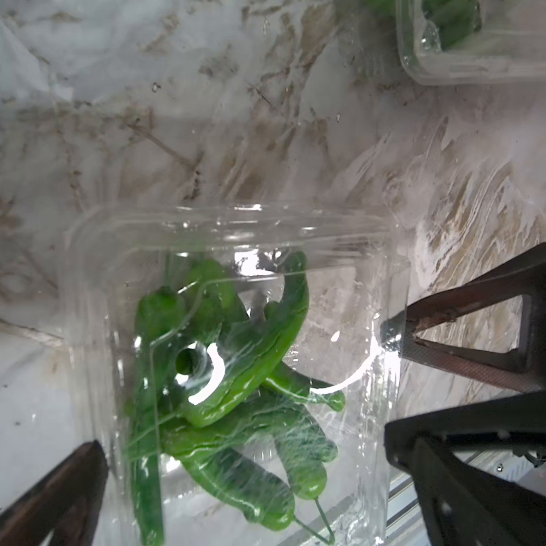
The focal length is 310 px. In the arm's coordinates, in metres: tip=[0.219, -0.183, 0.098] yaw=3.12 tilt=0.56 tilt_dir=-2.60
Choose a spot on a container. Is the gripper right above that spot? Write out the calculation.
Container: pixel (346, 297)
Going straight down, the gripper lands at: (214, 385)
Offset right in the picture ≈ 0.108 m
Offset up in the picture ≈ 0.013 m
Picture right, in the arm's axes = (cos(yaw), sin(yaw)) = (cos(3.12), sin(3.12)) = (-1.000, 0.022)
Picture up, in the arm's axes = (-sin(yaw), cos(yaw)) = (-0.022, -1.000)
Move = offset right × picture right + offset up × picture up = 0.108 × (-1.000, 0.022) + 0.013 × (-0.022, -1.000) = (-0.108, -0.011) m
New position = tip + move = (0.219, -0.183) + (-0.108, -0.011) = (0.111, -0.194) m
Length of the move = √((-0.108)² + (-0.011)²) = 0.109 m
Lined up (within 0.02 m)? 0.109 ≥ 0.02, so no
